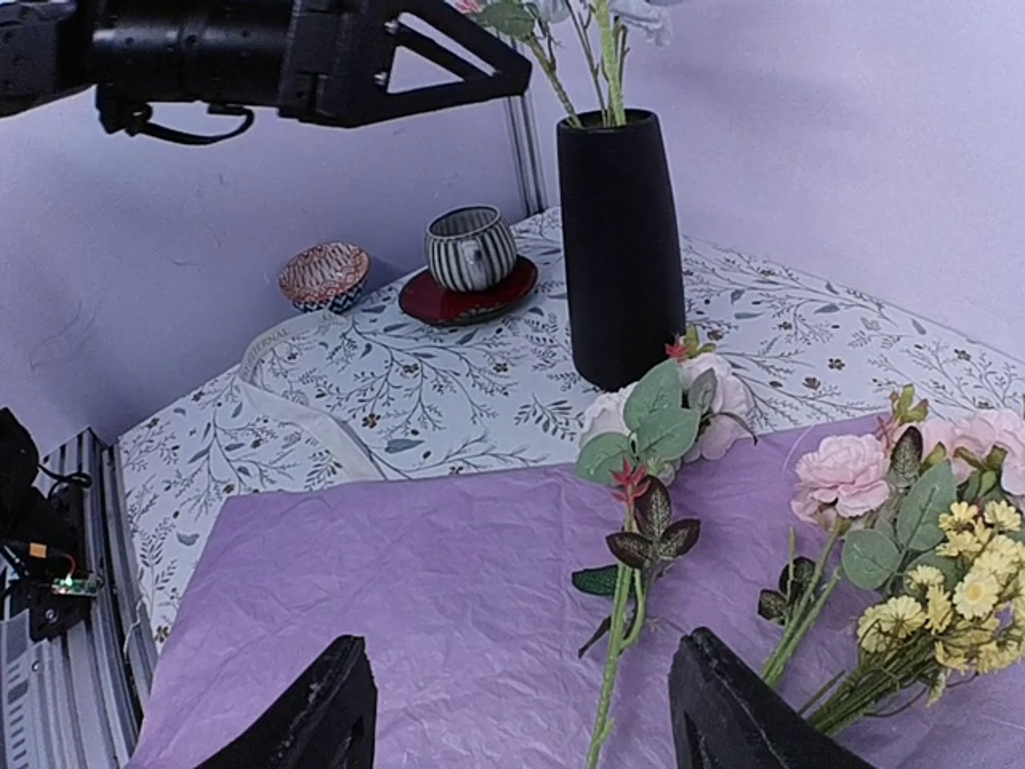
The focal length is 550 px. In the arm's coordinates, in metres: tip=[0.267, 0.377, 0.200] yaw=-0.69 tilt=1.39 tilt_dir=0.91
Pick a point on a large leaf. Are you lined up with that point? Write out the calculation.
Large leaf: pixel (931, 497)
Where the gripper would land if lowered straight down: below the image
Offset right in the image ≈ 0.210 m
Offset up in the image ≈ 0.106 m
Image right, in the arm's axes = (cos(yaw), sin(yaw)) = (cos(-0.69), sin(-0.69)) = (0.771, -0.637)
Image up, in the arm's axes = (-sin(yaw), cos(yaw)) = (0.637, 0.771)
Move = offset right × image right + offset up × image up = 0.210 × (0.771, -0.637) + 0.106 × (0.637, 0.771) = (0.229, -0.052) m
New position = tip + move = (0.267, 0.377) + (0.229, -0.052) = (0.496, 0.325) m
Length of the move = √(0.229² + (-0.052)²) = 0.235 m
Lined up (within 0.02 m)? 0.235 ≥ 0.02, so no
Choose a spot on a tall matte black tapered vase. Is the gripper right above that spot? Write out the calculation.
Tall matte black tapered vase: pixel (620, 236)
Where the gripper would land if lowered straight down: below the image
Offset right in the image ≈ 0.067 m
Offset up in the image ≈ 0.303 m
Image right, in the arm's axes = (cos(yaw), sin(yaw)) = (cos(-0.69), sin(-0.69)) = (0.771, -0.637)
Image up, in the arm's axes = (-sin(yaw), cos(yaw)) = (0.637, 0.771)
Move = offset right × image right + offset up × image up = 0.067 × (0.771, -0.637) + 0.303 × (0.637, 0.771) = (0.245, 0.191) m
New position = tip + move = (0.267, 0.377) + (0.245, 0.191) = (0.512, 0.568) m
Length of the move = √(0.245² + 0.191²) = 0.311 m
Lined up (within 0.02 m)? 0.311 ≥ 0.02, so no
